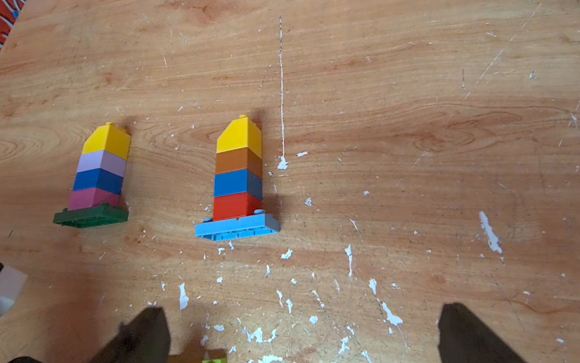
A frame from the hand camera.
### how far the surface at (x=573, y=53) from the surface at (x=498, y=266)
About 17.7 cm apart.

### Which of these is closer to the viewer: the surface at (x=498, y=266) or the surface at (x=328, y=57)?
I'd say the surface at (x=498, y=266).

### Is the surface at (x=255, y=284) more than 12 cm from where the picture was taken? (yes/no)
yes

### The surface at (x=530, y=220) — depth?
I'd estimate 22.4 cm.

### camera to the surface at (x=573, y=53) distance pls
Approximately 24.2 cm.

